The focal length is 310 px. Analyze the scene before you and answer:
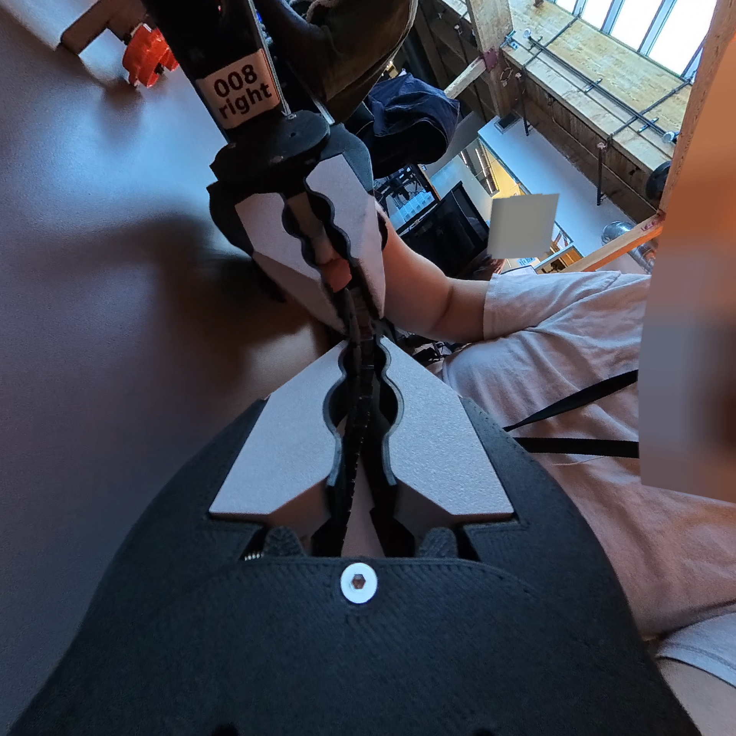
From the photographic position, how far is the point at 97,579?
8.6 centimetres

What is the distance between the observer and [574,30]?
437.6 cm

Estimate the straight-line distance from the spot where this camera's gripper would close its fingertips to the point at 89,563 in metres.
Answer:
0.123

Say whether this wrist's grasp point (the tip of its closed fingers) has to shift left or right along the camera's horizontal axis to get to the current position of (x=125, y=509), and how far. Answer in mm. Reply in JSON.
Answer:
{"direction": "left", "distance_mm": 77}

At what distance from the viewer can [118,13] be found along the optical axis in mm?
196

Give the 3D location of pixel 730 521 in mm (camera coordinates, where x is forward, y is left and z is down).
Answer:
(244, -287, 122)

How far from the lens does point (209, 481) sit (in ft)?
0.233

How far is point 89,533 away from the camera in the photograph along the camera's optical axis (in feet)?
0.294

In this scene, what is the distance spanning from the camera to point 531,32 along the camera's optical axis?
4.720 metres

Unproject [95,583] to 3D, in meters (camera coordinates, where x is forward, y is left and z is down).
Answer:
(0.085, 0.075, 0.060)

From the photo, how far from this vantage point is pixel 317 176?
163 millimetres

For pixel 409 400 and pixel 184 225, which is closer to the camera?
pixel 409 400

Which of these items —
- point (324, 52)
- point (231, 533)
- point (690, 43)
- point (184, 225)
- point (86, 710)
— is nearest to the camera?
point (86, 710)

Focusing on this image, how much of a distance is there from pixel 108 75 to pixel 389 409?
0.938 ft

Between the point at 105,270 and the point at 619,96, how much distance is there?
607.4 cm

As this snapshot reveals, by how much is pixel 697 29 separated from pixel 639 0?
0.914 meters

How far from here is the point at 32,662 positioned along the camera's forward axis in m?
0.071

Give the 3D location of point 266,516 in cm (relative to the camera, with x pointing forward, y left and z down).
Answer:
(6.4, 2.1, 3.1)

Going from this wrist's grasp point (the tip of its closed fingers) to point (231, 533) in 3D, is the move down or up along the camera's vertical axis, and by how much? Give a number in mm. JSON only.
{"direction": "down", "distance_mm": 47}

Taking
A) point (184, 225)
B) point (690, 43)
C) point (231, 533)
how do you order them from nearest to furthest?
1. point (231, 533)
2. point (184, 225)
3. point (690, 43)

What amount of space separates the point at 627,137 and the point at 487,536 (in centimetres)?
571.6

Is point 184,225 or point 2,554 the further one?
point 184,225

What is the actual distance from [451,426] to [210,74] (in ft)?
0.693

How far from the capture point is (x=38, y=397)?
0.313 ft

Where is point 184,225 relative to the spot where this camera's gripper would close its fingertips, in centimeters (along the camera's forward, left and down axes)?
(3.5, 11.1, -7.2)

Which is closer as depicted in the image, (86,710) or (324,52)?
(86,710)

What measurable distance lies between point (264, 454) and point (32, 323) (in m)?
0.097
